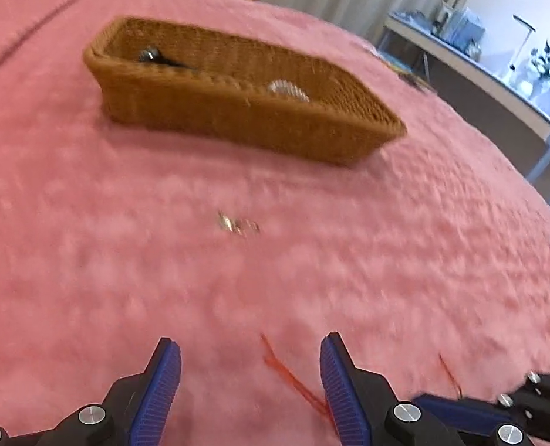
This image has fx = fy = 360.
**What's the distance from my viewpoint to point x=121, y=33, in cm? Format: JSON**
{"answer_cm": 30.7}

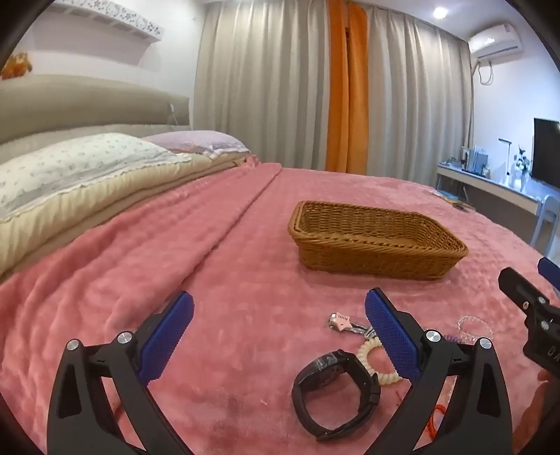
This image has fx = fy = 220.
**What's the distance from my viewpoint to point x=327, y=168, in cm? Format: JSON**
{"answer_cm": 200.1}

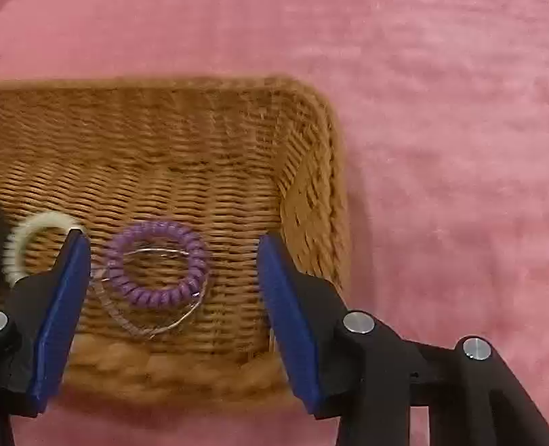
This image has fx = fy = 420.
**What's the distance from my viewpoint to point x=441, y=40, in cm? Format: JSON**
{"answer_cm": 37.6}

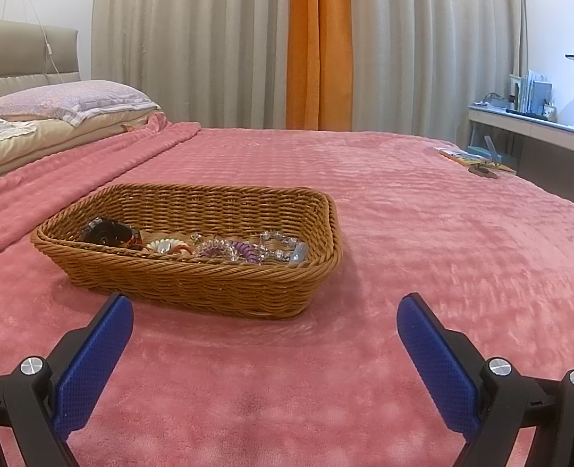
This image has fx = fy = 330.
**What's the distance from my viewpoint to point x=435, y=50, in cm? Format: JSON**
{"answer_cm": 176.8}

